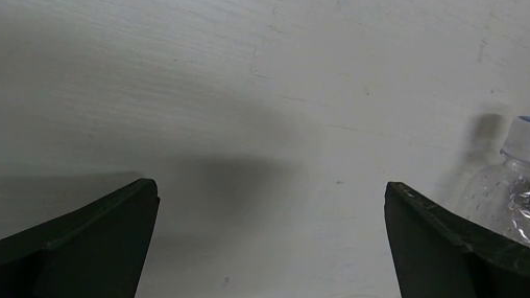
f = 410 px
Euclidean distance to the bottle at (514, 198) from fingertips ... 0.16 metres
